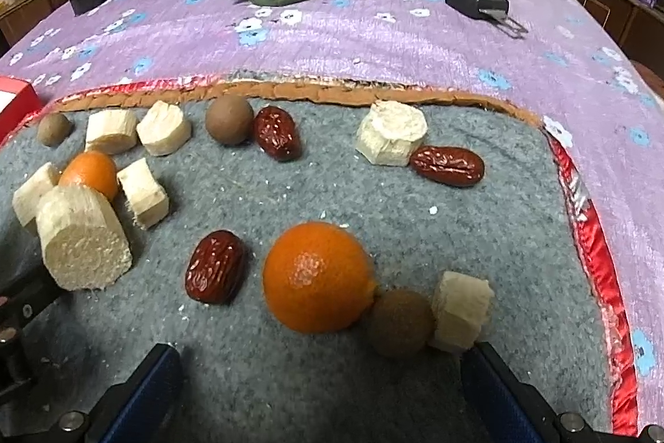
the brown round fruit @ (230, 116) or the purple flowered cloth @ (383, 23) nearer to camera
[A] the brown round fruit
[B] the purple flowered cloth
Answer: A
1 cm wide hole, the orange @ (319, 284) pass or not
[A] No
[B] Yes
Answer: A
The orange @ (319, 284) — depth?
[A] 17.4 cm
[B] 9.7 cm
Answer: B
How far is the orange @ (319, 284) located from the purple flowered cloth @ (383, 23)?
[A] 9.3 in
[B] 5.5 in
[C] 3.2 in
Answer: A
